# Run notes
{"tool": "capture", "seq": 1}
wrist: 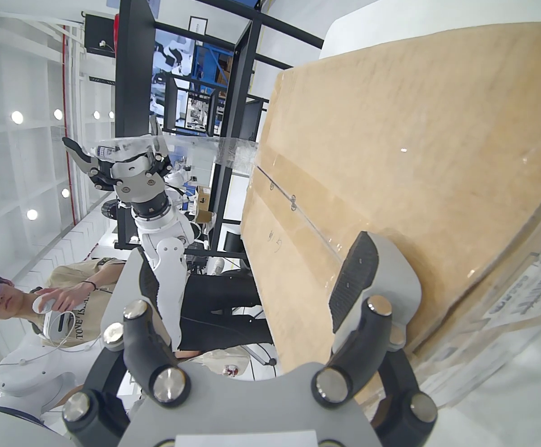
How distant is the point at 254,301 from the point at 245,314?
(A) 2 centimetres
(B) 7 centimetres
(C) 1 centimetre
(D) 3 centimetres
(B)
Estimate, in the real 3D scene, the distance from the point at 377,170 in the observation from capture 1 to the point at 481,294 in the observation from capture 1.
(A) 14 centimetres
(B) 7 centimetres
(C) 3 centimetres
(B)
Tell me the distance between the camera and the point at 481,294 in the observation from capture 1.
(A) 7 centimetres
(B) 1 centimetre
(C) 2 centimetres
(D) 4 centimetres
(A)
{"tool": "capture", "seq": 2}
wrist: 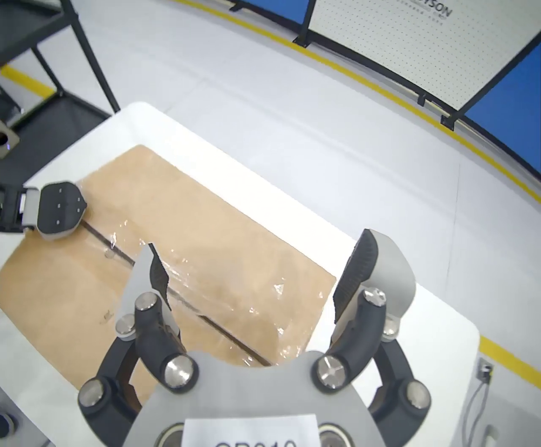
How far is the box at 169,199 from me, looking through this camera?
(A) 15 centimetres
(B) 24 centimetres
(B)
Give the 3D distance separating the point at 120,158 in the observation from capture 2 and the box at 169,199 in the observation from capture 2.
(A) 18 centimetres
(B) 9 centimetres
(B)
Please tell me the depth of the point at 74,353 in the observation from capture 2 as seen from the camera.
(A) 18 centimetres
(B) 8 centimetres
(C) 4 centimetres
(A)
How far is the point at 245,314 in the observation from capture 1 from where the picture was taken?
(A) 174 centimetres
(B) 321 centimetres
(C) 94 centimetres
(C)
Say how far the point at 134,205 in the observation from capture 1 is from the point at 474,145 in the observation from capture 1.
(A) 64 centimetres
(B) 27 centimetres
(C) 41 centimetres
(C)
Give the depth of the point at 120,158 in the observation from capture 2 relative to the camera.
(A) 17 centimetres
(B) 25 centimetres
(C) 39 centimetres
(B)
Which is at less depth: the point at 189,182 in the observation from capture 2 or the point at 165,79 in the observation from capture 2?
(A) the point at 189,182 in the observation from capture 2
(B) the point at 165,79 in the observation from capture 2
(A)
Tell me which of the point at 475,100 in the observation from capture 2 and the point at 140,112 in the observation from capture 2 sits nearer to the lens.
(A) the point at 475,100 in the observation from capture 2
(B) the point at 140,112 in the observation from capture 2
(B)
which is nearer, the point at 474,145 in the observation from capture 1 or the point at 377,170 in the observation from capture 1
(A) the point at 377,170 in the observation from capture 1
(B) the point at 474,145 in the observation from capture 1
(B)
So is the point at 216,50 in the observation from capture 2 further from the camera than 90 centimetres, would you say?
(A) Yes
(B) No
(A)
